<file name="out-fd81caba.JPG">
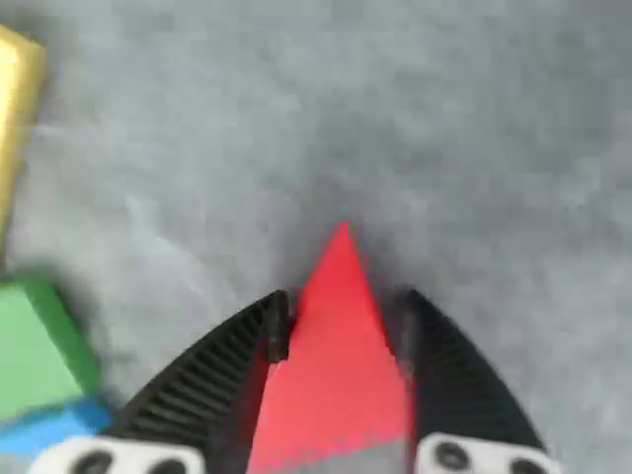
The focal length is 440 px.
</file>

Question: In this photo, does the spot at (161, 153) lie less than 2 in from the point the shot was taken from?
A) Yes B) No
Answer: B) No

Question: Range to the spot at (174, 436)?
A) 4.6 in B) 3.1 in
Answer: B) 3.1 in

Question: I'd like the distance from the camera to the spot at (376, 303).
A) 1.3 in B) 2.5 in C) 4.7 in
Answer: C) 4.7 in

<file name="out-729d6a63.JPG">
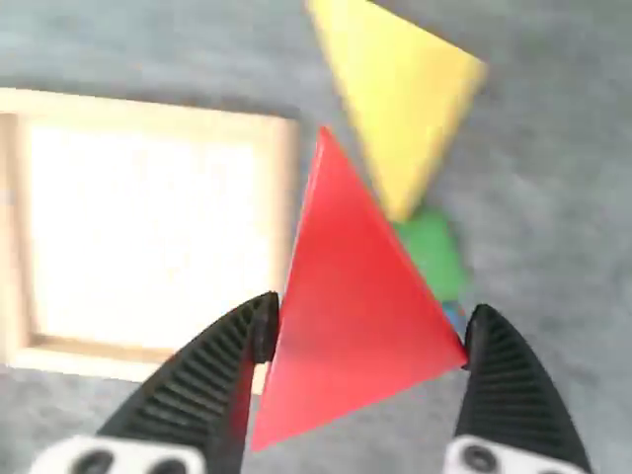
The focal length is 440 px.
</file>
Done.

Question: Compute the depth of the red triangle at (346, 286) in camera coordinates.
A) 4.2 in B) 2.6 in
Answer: A) 4.2 in

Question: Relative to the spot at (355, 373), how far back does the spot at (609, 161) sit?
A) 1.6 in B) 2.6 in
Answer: B) 2.6 in

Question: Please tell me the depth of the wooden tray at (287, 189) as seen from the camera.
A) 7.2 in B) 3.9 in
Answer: A) 7.2 in

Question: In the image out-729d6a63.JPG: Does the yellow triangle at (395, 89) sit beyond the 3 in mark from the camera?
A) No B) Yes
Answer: B) Yes

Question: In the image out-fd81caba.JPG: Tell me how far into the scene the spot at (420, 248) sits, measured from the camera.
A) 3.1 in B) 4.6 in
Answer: B) 4.6 in

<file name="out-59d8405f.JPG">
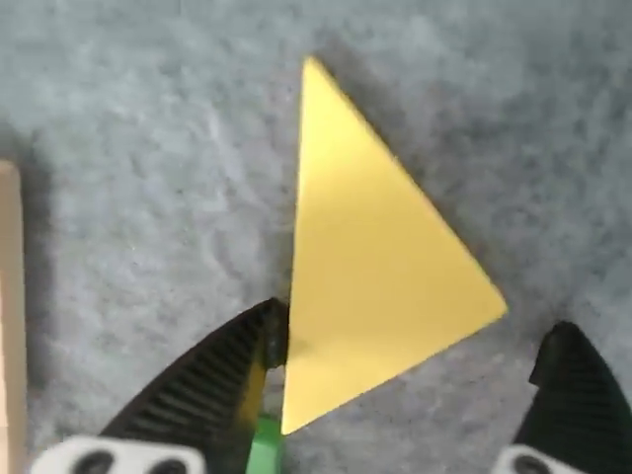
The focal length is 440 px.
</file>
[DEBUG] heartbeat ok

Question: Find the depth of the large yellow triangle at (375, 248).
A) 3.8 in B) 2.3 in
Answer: A) 3.8 in

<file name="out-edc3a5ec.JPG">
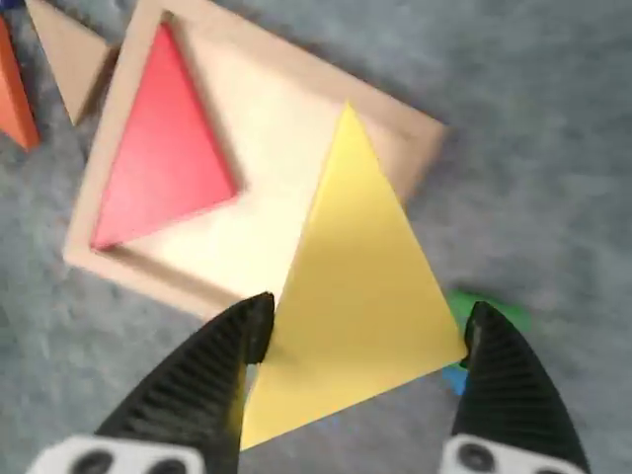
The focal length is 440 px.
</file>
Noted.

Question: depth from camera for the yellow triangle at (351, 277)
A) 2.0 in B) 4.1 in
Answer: B) 4.1 in

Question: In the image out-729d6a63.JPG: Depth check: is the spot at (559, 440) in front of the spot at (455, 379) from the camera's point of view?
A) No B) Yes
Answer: B) Yes

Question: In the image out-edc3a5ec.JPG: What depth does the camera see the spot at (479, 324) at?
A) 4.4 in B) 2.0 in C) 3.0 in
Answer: A) 4.4 in

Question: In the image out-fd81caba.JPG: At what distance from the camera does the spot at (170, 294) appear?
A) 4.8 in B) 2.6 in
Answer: A) 4.8 in

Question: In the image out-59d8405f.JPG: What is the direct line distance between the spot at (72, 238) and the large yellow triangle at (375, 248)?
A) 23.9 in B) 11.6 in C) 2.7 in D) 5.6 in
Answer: C) 2.7 in

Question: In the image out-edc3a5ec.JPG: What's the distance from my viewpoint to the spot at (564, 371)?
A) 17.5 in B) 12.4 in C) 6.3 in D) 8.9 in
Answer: D) 8.9 in

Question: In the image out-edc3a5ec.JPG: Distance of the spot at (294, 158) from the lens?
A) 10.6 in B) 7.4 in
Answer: B) 7.4 in

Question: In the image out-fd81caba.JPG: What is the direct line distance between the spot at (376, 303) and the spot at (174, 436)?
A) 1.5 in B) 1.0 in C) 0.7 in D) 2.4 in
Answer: D) 2.4 in

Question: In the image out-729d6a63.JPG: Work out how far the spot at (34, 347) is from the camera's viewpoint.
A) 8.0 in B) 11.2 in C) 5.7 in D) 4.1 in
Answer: A) 8.0 in

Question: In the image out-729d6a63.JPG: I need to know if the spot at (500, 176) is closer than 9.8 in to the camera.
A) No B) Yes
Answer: B) Yes

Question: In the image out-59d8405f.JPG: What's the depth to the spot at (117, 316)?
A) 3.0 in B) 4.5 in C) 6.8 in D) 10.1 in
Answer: B) 4.5 in

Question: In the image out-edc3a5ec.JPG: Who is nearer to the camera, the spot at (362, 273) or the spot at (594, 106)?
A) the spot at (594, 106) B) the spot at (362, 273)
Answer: B) the spot at (362, 273)

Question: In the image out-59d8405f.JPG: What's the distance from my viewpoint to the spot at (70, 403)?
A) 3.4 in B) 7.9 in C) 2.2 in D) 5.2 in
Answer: D) 5.2 in

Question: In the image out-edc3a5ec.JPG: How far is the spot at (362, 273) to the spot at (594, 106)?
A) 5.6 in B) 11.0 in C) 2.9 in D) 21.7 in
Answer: A) 5.6 in

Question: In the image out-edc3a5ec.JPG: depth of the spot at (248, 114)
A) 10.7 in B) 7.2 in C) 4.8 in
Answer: B) 7.2 in

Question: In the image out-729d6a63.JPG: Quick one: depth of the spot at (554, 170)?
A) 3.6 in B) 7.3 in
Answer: B) 7.3 in

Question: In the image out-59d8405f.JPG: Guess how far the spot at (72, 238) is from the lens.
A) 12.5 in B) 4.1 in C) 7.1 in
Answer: B) 4.1 in

